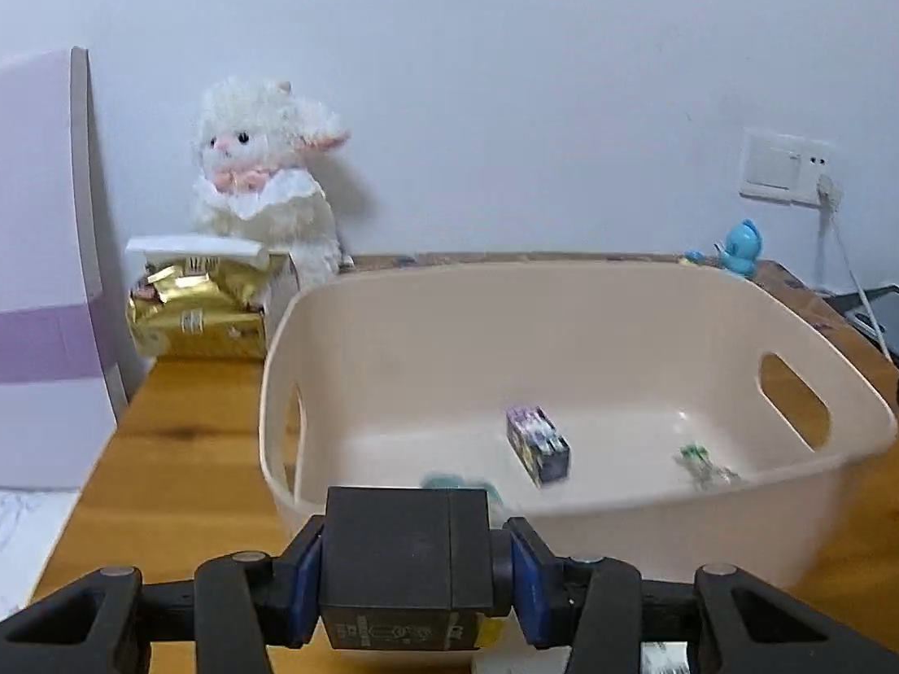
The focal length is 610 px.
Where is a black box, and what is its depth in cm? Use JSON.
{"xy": [408, 557], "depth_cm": 13.0}
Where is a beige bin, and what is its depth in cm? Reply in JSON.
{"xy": [408, 365], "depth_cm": 39.0}
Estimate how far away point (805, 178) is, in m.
0.66
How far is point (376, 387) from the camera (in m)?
0.39
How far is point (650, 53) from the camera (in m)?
0.58
